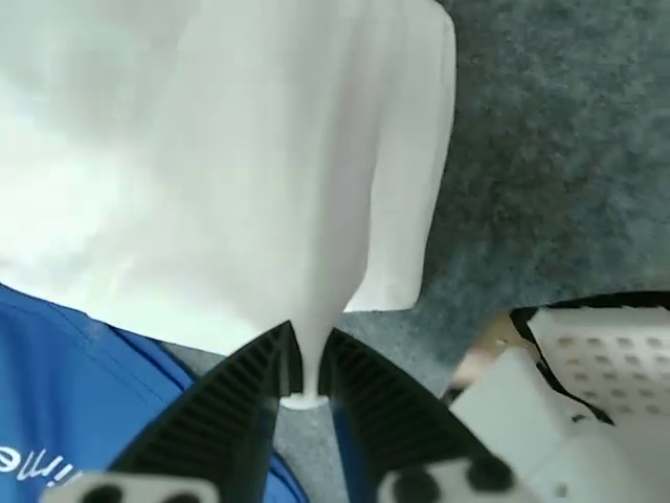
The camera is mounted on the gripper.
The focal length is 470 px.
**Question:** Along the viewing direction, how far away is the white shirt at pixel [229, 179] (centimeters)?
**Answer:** The white shirt at pixel [229, 179] appears at a camera distance of 16.0 cm.

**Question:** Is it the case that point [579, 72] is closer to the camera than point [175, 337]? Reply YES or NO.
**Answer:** YES

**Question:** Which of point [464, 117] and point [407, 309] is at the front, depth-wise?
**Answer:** Between point [464, 117] and point [407, 309], the one that comes first in depth is point [464, 117].

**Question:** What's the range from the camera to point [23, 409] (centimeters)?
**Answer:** The distance from the camera to point [23, 409] comes out to 19.6 cm.

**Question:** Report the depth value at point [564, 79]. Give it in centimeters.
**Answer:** Relative to the camera, point [564, 79] sits at a depth of 15.7 cm.

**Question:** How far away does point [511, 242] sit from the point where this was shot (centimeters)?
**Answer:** Seen from the camera, point [511, 242] lies at a depth of 17.7 cm.

